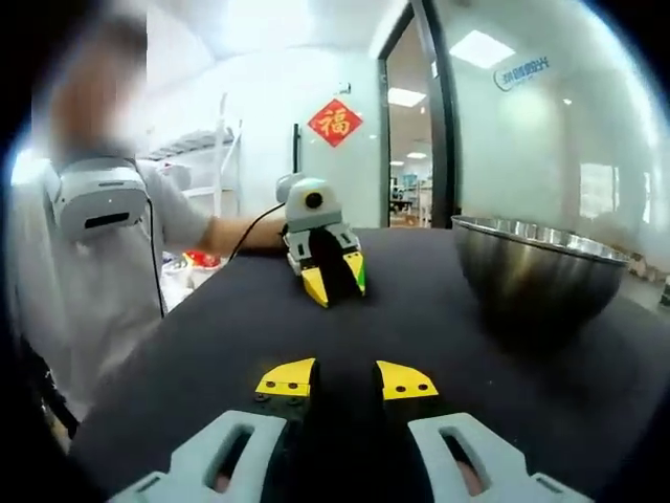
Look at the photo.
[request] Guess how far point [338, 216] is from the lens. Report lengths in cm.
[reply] Estimated at 31.1 cm.
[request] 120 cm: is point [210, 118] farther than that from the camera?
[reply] Yes
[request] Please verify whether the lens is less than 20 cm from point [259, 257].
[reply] No
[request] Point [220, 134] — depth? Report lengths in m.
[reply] Point [220, 134] sits about 1.383 m away.
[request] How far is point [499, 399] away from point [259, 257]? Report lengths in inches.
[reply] Around 15.9 in, point to point.
